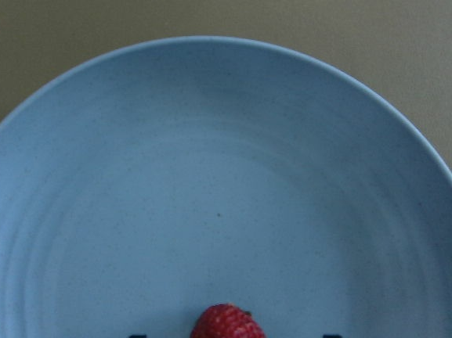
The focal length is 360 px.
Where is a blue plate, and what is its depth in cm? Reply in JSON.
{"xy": [182, 175], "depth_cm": 17.0}
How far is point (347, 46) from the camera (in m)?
0.177
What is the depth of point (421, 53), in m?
0.174
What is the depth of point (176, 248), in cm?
16.6
